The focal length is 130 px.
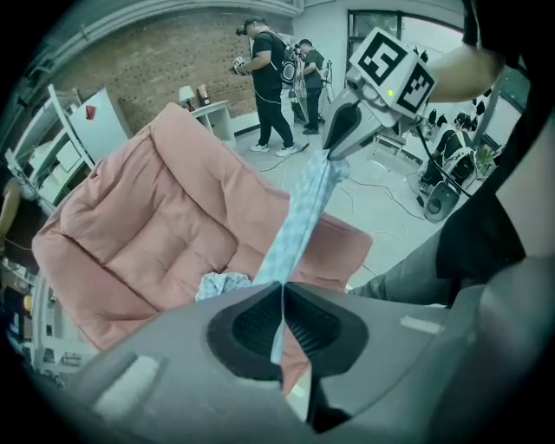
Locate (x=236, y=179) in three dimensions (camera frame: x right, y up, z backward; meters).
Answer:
(-0.113, 0.098, -0.328)

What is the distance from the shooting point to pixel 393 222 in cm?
92.4

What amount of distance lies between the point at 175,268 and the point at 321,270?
1.443 ft

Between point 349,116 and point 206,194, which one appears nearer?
point 349,116

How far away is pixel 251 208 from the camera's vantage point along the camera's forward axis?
0.327m

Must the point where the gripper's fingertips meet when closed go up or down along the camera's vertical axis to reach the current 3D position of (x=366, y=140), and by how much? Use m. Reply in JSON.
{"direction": "up", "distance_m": 0.164}

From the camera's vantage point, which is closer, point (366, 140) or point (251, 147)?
point (366, 140)

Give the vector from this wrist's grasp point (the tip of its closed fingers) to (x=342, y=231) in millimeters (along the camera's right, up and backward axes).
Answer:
(128, 22, -153)

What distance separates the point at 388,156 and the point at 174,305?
2.706 meters

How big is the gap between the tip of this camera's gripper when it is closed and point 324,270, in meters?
0.249

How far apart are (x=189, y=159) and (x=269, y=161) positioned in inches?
54.99

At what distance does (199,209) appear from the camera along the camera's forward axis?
375mm

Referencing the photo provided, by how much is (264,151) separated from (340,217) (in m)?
1.412

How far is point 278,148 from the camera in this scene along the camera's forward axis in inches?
70.97

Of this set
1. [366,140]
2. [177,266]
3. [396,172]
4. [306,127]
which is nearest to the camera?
[366,140]

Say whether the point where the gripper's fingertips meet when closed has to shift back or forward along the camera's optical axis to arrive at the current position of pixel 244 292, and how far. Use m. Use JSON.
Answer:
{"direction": "back", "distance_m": 0.026}

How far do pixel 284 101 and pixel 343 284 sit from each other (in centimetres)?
271.4

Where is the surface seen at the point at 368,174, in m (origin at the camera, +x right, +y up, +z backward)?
(1.036, 0.488, -1.323)

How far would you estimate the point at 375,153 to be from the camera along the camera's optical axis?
1648 millimetres

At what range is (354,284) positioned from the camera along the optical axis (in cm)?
69.8

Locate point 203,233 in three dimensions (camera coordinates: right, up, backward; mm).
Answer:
(-240, -55, -379)

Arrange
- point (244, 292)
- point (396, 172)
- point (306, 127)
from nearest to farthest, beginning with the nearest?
point (244, 292), point (396, 172), point (306, 127)

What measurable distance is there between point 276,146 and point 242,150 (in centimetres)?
52.7

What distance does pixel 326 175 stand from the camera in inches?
7.89

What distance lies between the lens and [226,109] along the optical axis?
1524 millimetres

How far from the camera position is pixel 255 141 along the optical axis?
80.02 inches
